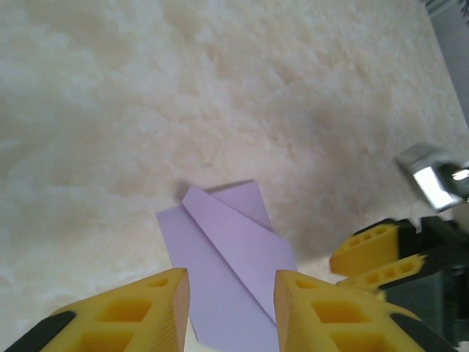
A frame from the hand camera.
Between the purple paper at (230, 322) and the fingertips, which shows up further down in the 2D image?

The purple paper at (230, 322).

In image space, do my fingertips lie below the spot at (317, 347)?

No.

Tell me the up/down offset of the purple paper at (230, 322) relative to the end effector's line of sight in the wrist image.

0.126 m down.

